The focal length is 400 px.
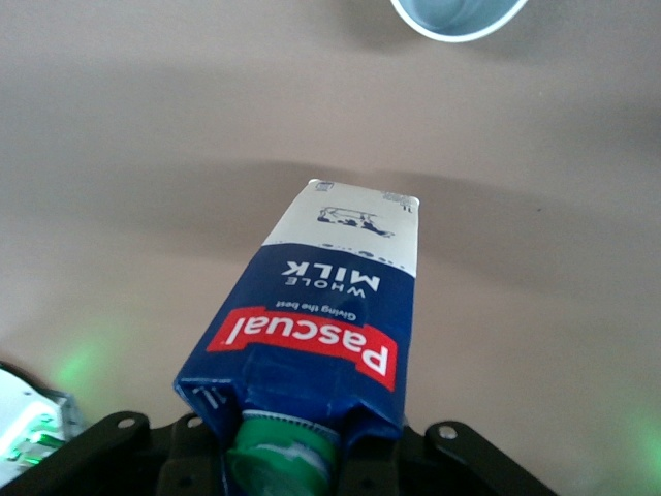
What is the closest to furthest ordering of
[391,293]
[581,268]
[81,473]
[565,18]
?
1. [81,473]
2. [391,293]
3. [565,18]
4. [581,268]

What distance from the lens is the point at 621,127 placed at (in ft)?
1.04

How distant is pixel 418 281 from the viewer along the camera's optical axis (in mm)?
408

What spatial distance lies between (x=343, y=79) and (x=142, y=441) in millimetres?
295

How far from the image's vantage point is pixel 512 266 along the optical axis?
1.268 feet

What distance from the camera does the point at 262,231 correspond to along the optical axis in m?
0.40

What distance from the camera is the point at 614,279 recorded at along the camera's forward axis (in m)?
0.38

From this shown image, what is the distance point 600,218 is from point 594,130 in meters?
0.08

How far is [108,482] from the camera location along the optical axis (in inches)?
3.69

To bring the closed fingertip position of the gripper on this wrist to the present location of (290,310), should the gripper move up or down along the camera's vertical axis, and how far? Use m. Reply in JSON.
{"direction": "up", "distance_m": 0.044}

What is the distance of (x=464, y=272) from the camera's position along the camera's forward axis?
0.40 meters

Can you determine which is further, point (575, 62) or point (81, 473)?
point (575, 62)

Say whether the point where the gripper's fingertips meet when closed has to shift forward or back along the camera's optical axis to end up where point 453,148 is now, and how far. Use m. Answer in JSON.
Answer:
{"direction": "forward", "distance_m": 0.175}

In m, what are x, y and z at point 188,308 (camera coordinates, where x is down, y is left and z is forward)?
(0.065, 0.168, 0.462)

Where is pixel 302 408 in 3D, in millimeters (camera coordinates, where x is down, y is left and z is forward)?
(38, 8, 96)

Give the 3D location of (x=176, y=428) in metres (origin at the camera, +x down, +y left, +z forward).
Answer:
(0.048, 0.043, 0.110)

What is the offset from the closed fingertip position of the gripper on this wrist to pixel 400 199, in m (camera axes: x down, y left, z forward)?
(-0.091, -0.047, 0.057)

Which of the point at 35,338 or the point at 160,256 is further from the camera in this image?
the point at 35,338

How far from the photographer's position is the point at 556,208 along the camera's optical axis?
353mm

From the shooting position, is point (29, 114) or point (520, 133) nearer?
point (520, 133)

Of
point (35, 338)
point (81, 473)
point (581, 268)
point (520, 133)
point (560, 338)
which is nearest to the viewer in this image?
point (81, 473)

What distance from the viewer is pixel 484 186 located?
0.35 metres

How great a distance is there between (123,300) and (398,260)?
414mm

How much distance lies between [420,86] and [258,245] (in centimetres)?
21.3

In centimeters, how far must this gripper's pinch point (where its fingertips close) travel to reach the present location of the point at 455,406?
38.2

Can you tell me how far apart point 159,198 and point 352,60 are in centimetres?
22.8

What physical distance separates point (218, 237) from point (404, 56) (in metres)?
0.24
